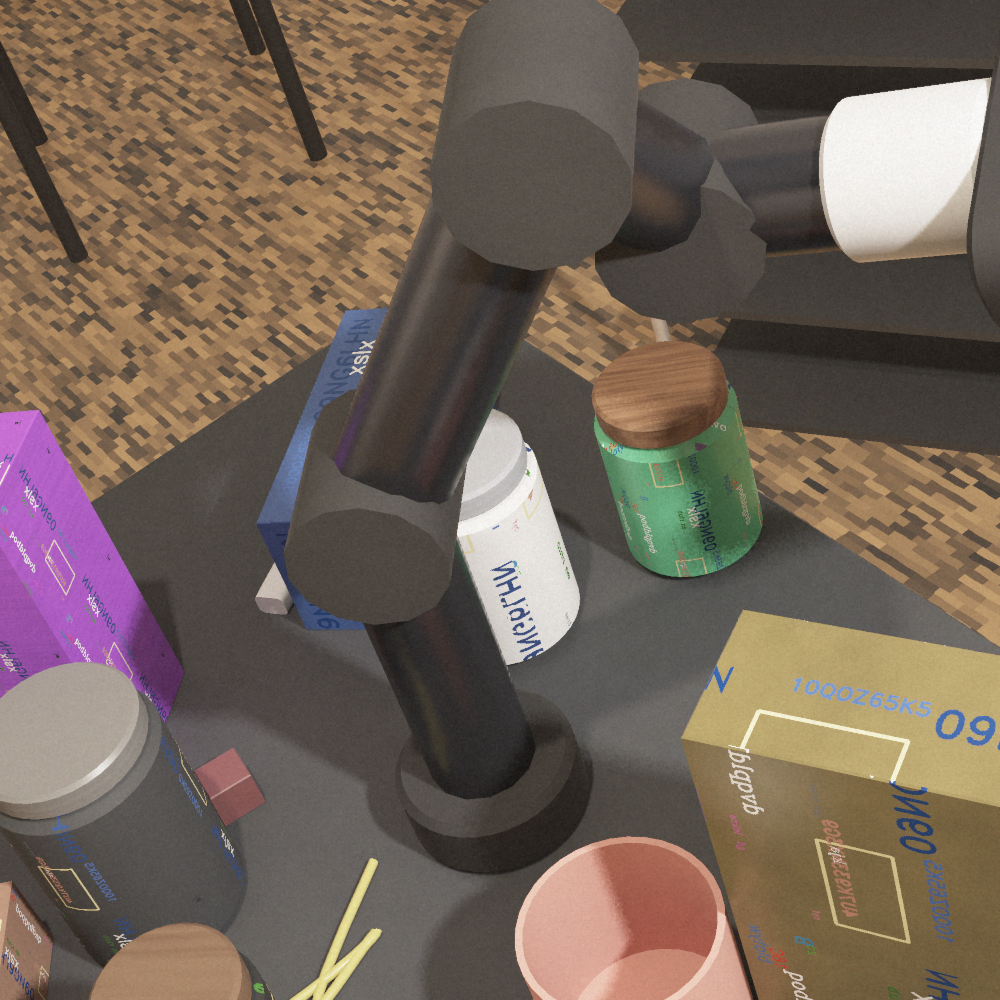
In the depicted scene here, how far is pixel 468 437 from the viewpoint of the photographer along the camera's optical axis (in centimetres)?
72.0

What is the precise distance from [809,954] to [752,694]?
12.6cm

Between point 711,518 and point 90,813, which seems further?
point 711,518

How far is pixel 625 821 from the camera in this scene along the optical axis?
0.88m

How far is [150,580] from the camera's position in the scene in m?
1.08

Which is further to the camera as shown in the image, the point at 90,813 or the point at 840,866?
the point at 90,813

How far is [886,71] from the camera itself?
6.568ft

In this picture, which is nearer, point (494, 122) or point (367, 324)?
point (494, 122)

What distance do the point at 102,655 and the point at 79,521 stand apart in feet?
0.22

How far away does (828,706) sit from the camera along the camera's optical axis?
64.8 centimetres

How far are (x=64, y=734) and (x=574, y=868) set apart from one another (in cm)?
22.8

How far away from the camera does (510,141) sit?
60.3 centimetres

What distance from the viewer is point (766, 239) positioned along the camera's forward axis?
716 mm

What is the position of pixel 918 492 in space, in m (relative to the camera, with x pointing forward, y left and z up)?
(2.018, -0.443, 0.008)

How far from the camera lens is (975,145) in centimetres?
65.7

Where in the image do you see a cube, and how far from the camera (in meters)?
(229, 786), 0.925 meters

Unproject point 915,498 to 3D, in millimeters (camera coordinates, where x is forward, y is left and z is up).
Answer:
(2013, -439, 2)

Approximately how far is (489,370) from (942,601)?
129.8 centimetres
